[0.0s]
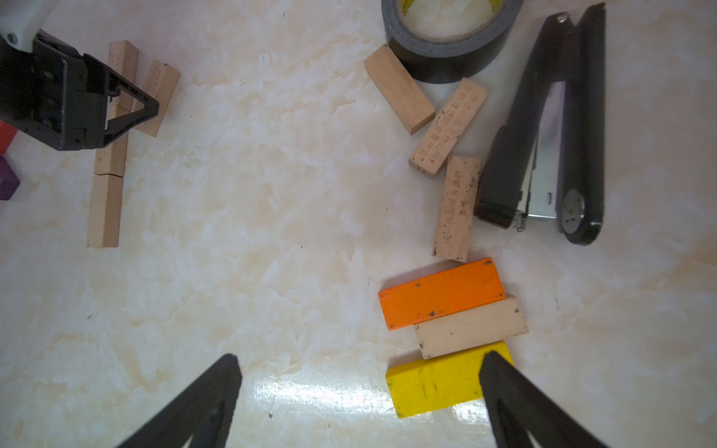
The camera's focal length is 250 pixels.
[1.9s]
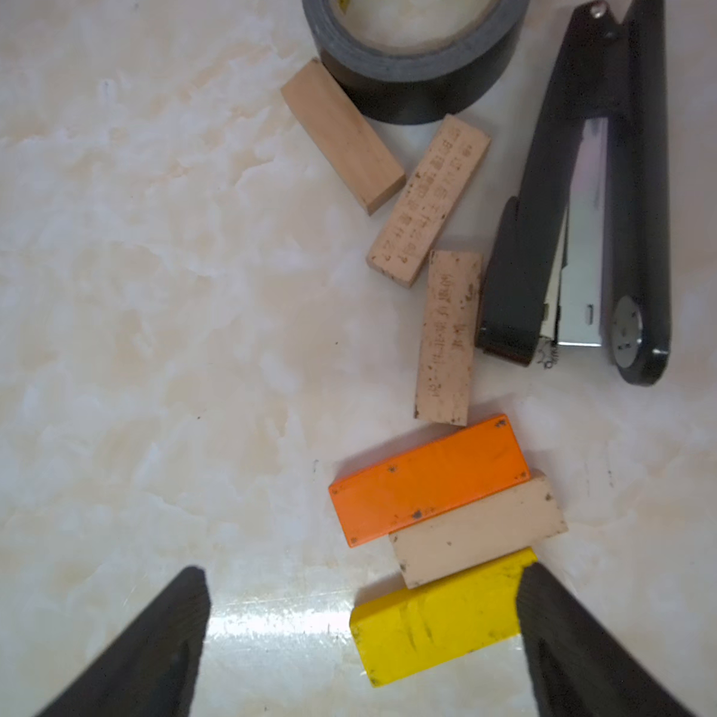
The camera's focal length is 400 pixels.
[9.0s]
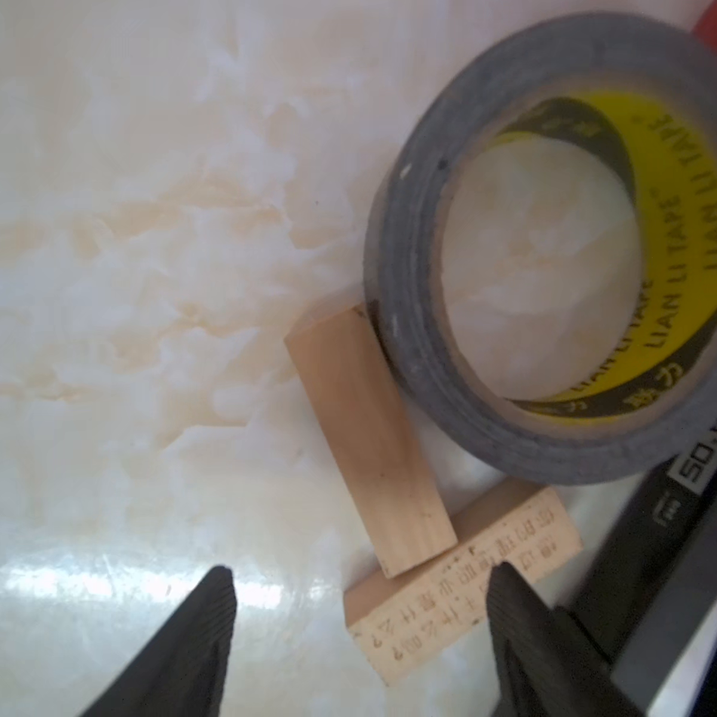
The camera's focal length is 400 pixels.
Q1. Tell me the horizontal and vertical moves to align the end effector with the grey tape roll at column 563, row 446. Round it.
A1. right 5 centimetres; up 2 centimetres

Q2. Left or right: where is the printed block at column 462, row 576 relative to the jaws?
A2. right

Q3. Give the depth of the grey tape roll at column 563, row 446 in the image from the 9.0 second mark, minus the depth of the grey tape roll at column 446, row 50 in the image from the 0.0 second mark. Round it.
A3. -9 centimetres

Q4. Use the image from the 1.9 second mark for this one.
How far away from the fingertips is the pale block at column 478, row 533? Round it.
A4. 10 centimetres

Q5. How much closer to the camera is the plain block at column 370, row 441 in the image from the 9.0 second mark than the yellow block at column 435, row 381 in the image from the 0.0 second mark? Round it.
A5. 7 centimetres

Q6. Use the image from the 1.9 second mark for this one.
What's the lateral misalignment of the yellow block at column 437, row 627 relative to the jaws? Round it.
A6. right 4 centimetres

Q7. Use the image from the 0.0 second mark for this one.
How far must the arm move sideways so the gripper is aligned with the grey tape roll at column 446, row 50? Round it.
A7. right 7 centimetres

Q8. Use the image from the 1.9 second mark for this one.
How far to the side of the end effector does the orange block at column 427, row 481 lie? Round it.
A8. right 3 centimetres

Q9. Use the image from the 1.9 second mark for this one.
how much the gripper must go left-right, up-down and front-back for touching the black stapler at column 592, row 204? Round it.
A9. right 10 centimetres; up 7 centimetres; forward 12 centimetres

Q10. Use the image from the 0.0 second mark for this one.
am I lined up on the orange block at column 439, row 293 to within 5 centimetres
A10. no

